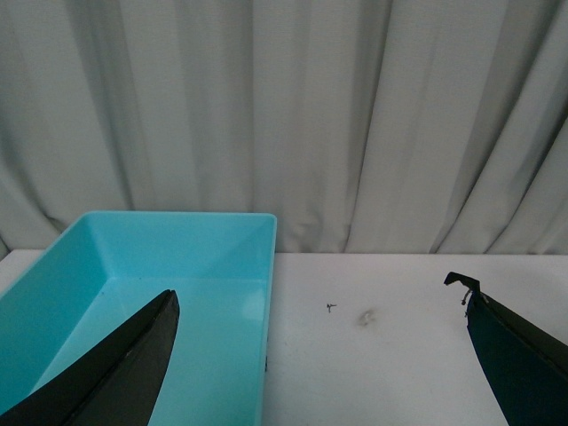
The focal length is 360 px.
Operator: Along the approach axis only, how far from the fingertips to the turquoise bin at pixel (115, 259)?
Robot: 0.304 metres
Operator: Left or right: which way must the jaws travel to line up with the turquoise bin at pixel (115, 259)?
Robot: Left
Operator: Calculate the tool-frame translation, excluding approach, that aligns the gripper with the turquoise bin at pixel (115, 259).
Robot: 0.233 metres to the left; 0.214 metres down
